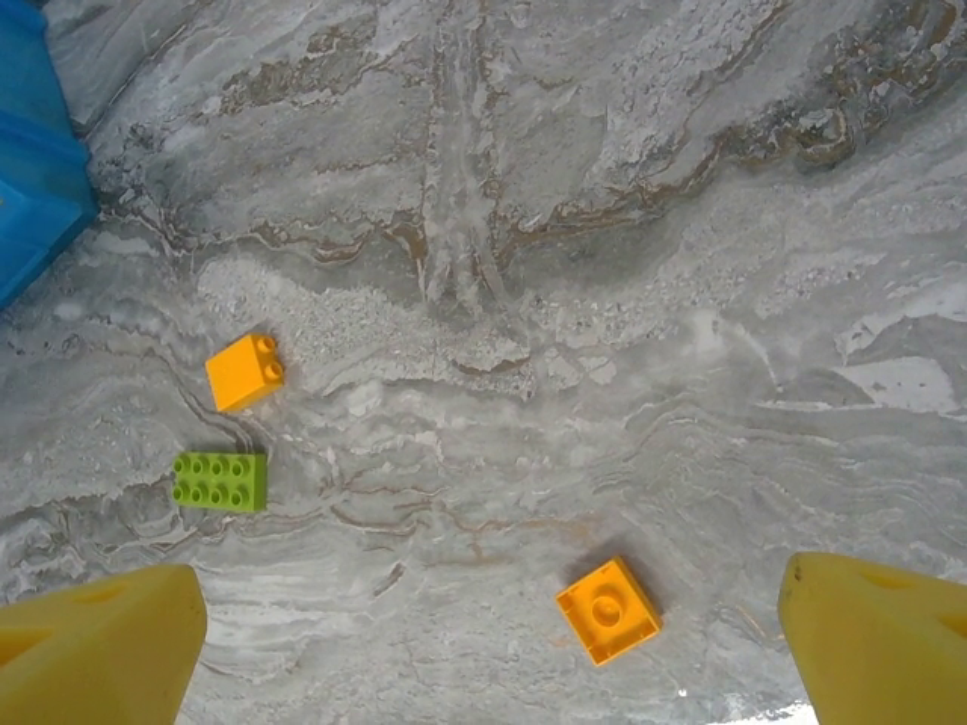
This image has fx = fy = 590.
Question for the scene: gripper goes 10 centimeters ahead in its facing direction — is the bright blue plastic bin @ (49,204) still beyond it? yes
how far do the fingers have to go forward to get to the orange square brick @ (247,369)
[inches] Something like 8.8 inches.
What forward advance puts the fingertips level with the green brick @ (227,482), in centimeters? Roughly 20.3 centimeters ahead of the tips.
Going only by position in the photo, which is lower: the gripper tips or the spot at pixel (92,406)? The gripper tips are lower in the photo.
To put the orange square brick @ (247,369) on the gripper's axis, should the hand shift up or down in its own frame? The gripper should go down.
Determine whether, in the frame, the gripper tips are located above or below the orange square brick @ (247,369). The gripper tips appear below the orange square brick @ (247,369) in the frame.
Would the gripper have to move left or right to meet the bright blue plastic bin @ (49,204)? Looks like left.
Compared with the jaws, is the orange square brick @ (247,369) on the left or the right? Left, no doubt.
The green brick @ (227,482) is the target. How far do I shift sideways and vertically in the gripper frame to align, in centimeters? It's 14.6 centimeters to the left and 13.1 centimeters down.
